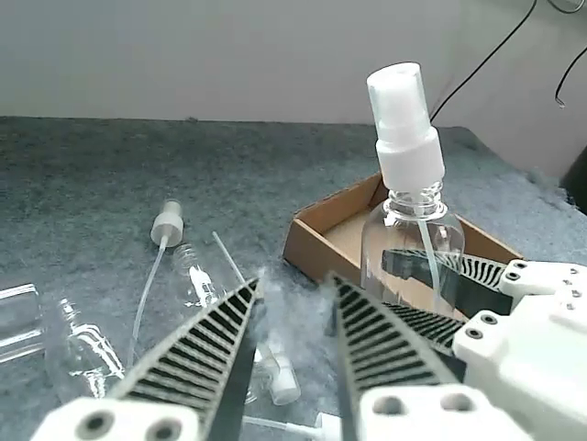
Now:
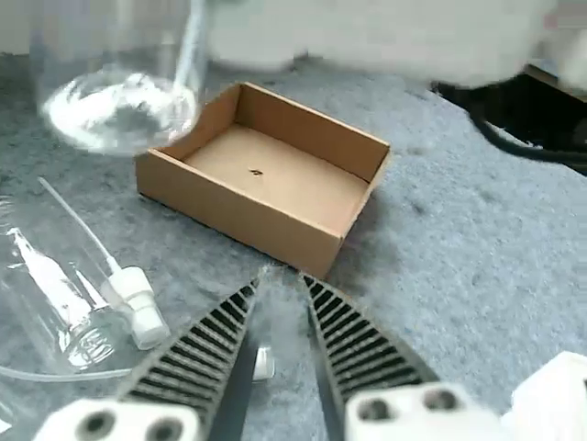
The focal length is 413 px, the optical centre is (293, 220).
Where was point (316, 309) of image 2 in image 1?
on the gripper
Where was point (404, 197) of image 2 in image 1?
hidden
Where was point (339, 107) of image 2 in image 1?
[468, 204]
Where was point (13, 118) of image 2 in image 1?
[194, 174]
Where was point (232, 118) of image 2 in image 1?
[368, 202]
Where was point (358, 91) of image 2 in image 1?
[488, 190]
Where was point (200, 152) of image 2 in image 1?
[336, 228]
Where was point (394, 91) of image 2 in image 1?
[526, 196]
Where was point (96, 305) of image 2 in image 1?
hidden
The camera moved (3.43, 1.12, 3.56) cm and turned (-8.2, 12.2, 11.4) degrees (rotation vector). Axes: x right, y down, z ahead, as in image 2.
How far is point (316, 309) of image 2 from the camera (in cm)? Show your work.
Same point in image 1: it moves with the camera, so can't triangulate
Estimated depth ≈ 11.3 cm
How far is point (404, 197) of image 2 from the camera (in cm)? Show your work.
Same point in image 1: hidden, so can't triangulate
Estimated depth ≈ 38.8 cm
